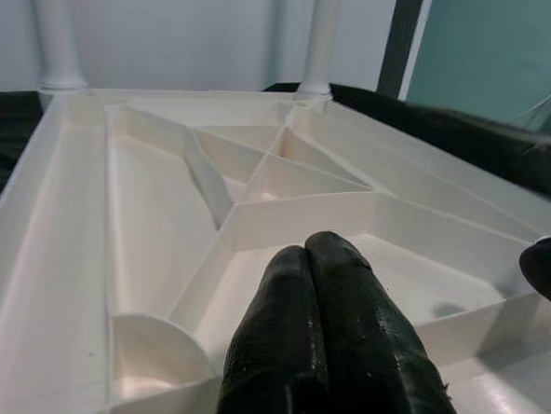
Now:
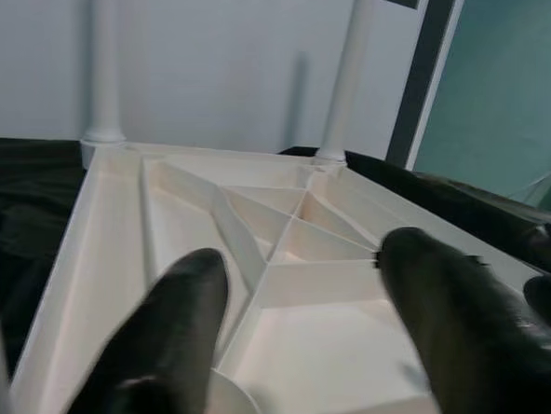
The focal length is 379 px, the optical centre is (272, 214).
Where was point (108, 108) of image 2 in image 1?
[62, 50]
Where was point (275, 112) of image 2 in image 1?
[253, 47]
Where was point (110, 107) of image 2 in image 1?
[64, 49]
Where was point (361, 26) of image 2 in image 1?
out of view
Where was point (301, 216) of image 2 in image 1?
[280, 154]
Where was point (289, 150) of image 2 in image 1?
[272, 87]
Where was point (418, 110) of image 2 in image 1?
[408, 35]
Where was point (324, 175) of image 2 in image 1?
[306, 110]
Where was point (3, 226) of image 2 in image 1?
out of view
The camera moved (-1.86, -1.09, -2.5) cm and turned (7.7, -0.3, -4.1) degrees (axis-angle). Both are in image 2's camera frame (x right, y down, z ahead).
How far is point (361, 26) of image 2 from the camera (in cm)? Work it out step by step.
In image 1: out of view, so can't triangulate
Depth by eye ≈ 51.0 cm
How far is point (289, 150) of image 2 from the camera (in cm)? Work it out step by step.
In image 1: (272, 87)
Lens distortion: small
With the camera's turn undone = (272, 87) rotated by (-7.7, 0.3, 4.1) degrees = (281, 142)
Parallax in x = 281 - 289 = -8 px, too small to triangulate
Depth by eye ≈ 75.1 cm
